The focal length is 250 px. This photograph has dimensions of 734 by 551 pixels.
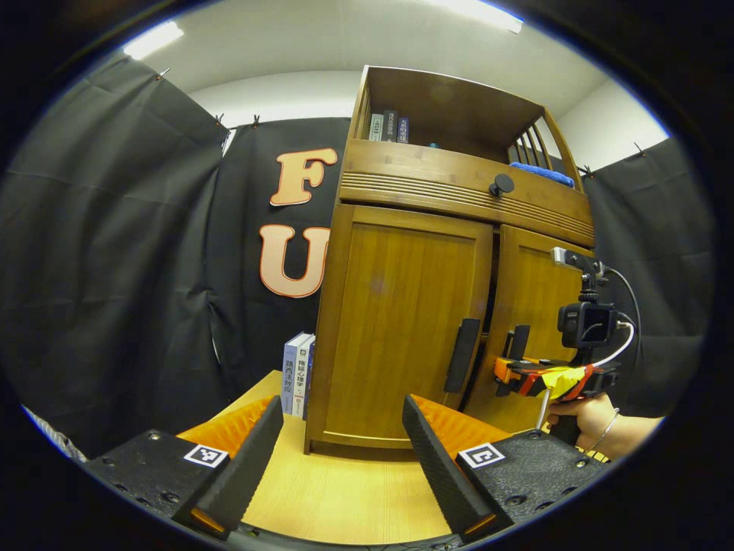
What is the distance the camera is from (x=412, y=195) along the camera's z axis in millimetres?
384

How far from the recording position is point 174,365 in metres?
0.700

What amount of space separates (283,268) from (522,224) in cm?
82.6

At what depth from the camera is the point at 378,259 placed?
384 mm

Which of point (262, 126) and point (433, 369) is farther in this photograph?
point (262, 126)

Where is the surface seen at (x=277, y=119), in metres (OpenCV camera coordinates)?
(-0.433, -0.918, 0.951)

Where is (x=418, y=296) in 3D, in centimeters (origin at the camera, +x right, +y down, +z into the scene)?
(8.2, 3.7, 37.9)

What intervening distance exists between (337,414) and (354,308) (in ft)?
0.747

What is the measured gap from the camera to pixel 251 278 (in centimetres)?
92.8

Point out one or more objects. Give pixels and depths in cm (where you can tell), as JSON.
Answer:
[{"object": "thin bracelet", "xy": [606, 432]}, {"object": "shoe cabinet", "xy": [439, 306], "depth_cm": 37.7}]

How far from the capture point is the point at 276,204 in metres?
0.925

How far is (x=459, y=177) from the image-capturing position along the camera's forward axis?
38.3 centimetres

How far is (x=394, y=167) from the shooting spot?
389mm

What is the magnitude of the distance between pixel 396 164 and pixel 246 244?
779 mm

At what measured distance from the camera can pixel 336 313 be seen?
0.381m

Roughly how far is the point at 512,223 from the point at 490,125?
0.568m

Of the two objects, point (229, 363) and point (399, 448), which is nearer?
point (399, 448)

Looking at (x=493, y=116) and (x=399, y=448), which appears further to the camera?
(x=493, y=116)
